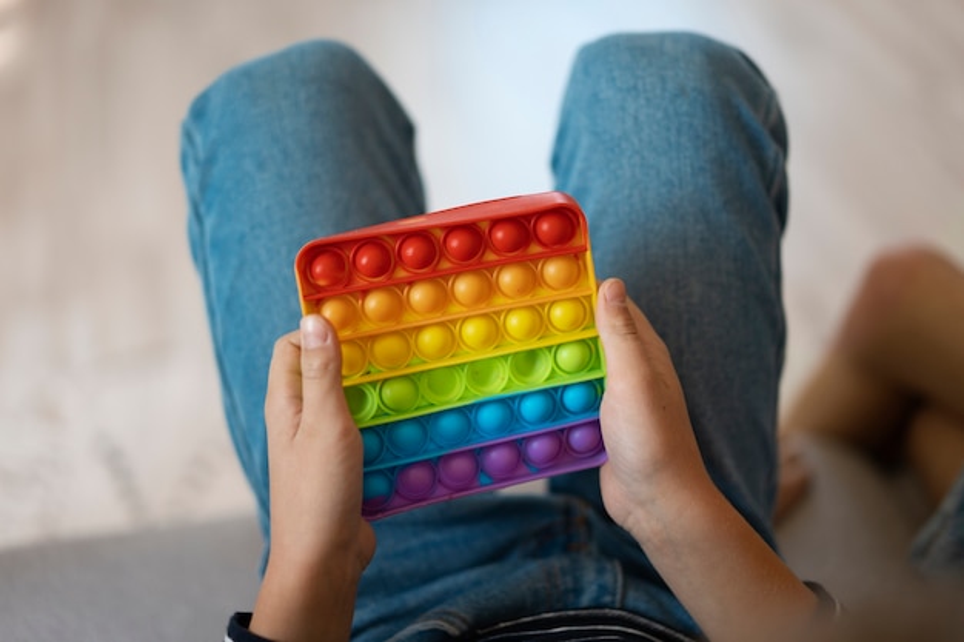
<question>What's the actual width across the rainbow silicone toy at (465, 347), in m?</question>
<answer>0.120 meters</answer>
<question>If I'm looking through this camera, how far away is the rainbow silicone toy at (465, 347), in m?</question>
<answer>0.593 meters</answer>
